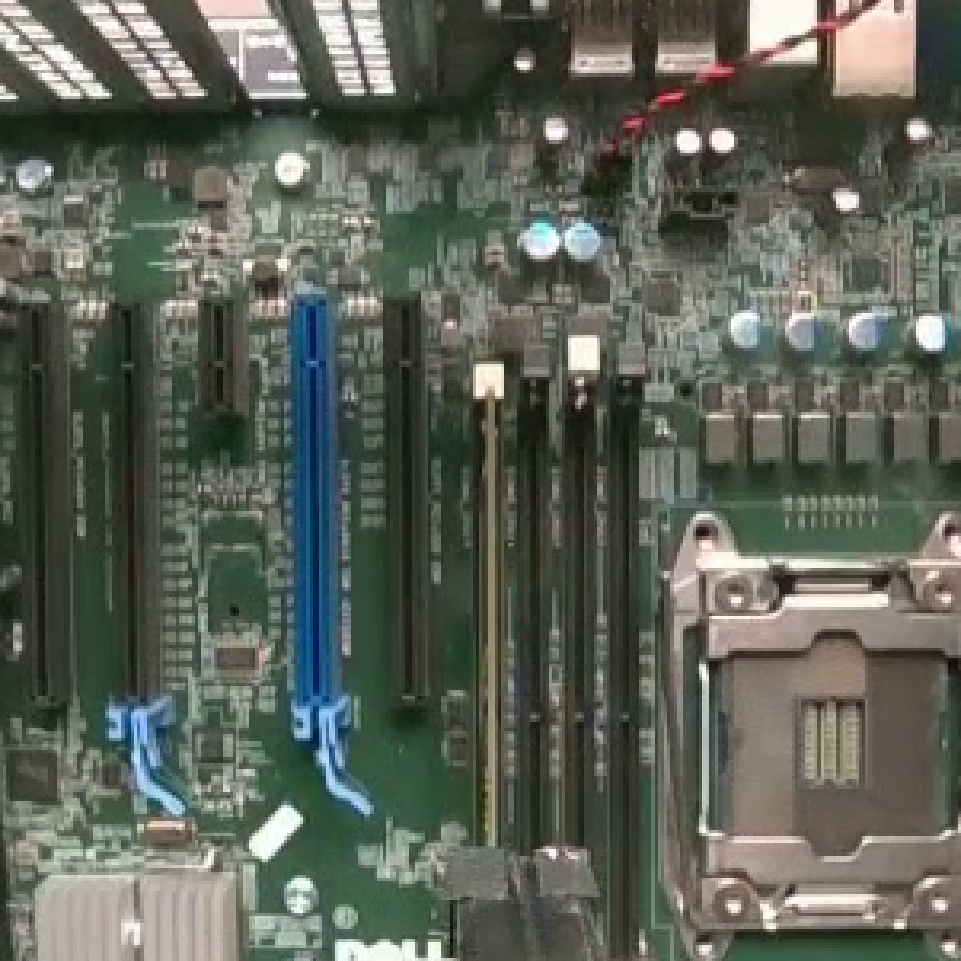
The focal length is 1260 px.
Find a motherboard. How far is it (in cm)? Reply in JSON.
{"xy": [486, 477], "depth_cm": 26.4}
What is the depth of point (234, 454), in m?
0.286
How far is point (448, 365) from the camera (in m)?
0.284
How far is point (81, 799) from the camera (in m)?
0.288
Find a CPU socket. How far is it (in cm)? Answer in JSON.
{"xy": [825, 684], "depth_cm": 28.1}
